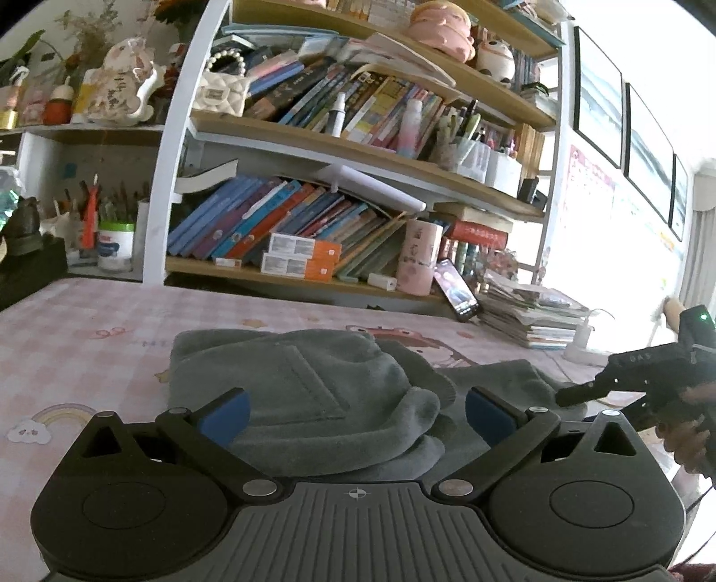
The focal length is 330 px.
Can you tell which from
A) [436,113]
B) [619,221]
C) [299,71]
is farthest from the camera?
[619,221]

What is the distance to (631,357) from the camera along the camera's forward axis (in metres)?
0.218

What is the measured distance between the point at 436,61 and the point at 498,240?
521mm

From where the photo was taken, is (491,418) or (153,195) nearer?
(491,418)

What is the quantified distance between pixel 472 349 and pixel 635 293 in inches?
78.44

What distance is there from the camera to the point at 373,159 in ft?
2.170

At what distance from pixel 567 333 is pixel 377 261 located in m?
0.475

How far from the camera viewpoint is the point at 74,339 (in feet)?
0.882

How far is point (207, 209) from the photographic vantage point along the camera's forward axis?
60.6cm

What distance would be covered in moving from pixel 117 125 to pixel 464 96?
32.50 inches

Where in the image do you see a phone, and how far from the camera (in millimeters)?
(457, 296), 771 millimeters

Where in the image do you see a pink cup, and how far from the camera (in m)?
(419,260), 0.712 m

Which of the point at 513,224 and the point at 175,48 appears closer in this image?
the point at 175,48

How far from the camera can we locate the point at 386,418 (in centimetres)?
18.1

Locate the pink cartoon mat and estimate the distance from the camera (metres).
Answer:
[90,327], 0.306 metres

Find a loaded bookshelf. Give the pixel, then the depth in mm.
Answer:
(313, 233), 691 mm

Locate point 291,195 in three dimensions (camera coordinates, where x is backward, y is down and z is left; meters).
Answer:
(-0.658, -0.235, 0.140)

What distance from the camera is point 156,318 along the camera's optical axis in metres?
0.392

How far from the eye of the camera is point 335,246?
664mm

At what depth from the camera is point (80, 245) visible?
555 millimetres

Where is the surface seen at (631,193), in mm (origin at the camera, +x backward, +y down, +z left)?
(-1401, -684, -1615)
